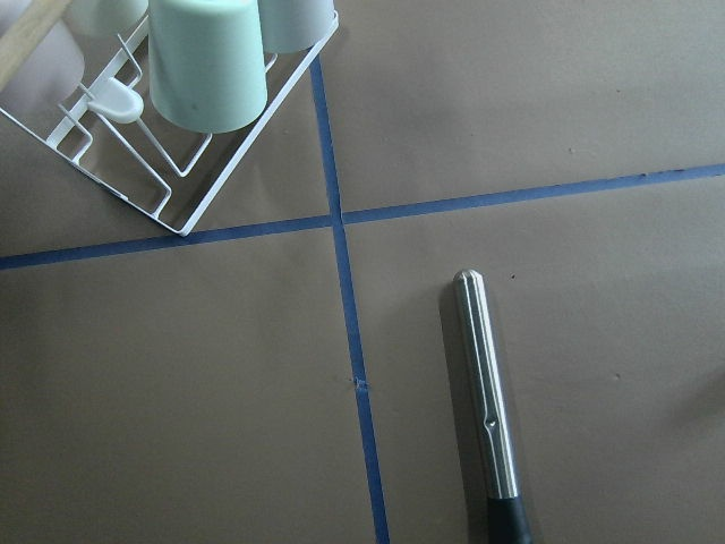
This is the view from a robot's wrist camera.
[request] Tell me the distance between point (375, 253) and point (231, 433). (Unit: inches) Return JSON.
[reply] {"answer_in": 7.1}
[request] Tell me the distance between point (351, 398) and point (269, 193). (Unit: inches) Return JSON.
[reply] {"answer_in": 7.0}
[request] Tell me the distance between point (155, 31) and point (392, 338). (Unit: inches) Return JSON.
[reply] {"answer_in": 10.5}
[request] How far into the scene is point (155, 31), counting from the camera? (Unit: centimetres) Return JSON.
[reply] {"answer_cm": 29.9}
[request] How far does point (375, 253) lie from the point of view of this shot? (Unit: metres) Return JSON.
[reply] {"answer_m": 0.430}
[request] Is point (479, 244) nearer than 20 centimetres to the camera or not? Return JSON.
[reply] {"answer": false}
